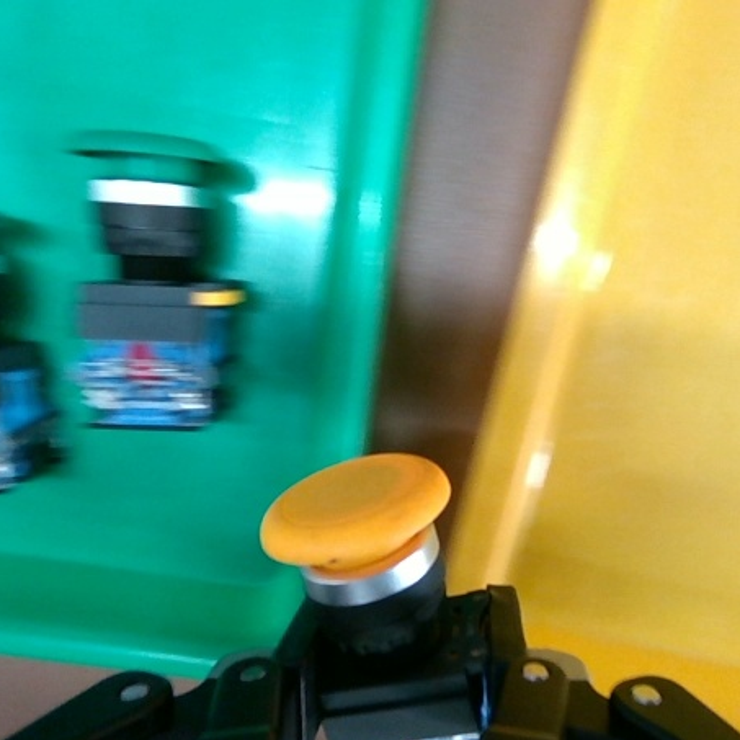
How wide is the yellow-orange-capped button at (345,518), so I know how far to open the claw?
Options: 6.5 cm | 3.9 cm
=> 3.9 cm
